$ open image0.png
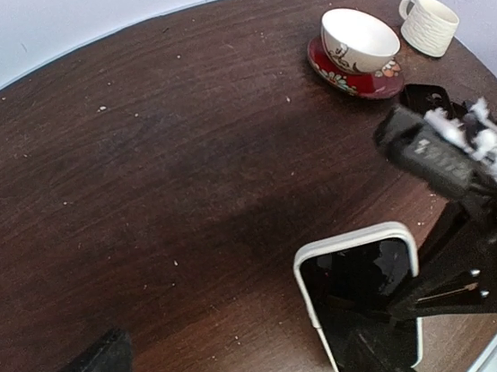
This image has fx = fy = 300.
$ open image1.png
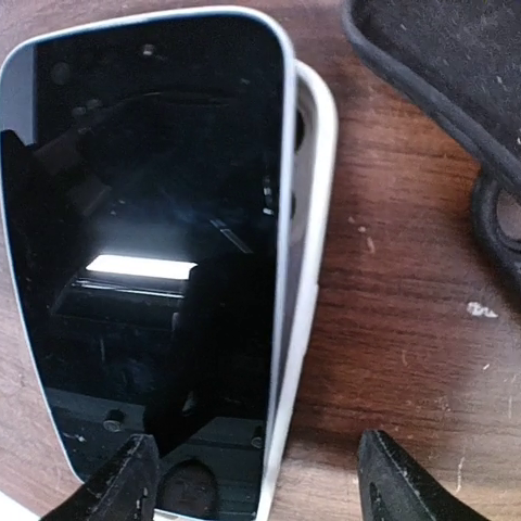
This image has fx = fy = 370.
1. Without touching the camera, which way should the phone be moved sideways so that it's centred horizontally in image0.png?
Left.
